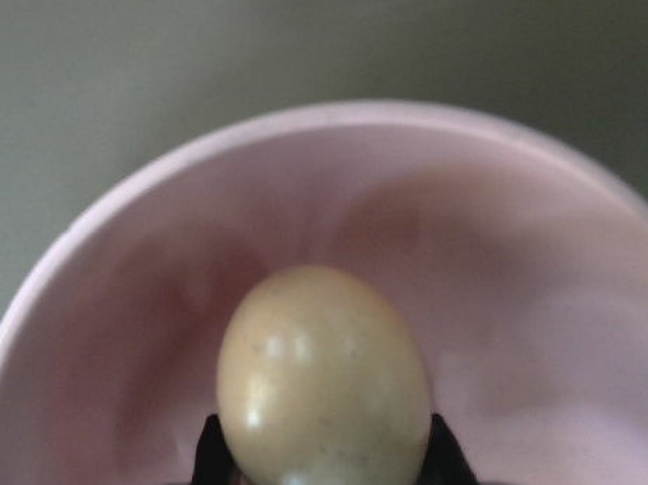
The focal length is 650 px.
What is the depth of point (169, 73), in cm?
14.8
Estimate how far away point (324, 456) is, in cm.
12.1
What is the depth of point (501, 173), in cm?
11.7
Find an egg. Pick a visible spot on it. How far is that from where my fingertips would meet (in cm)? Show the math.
Where the fingertips would meet: at (323, 453), depth ≈ 16.0 cm
Egg: at (323, 400), depth ≈ 12.1 cm
Ahead = object depth - fingertip depth = 12.1 - 16.0 = -3.9 cm
Right of the fingertips ≈ -0.3 cm
Down from the fingertips ≈ -2.4 cm
Total distance = √(ahead² + right² + down²) = √((-3.9)² + (-0.3)² + (-2.4)²) = 4.6 cm
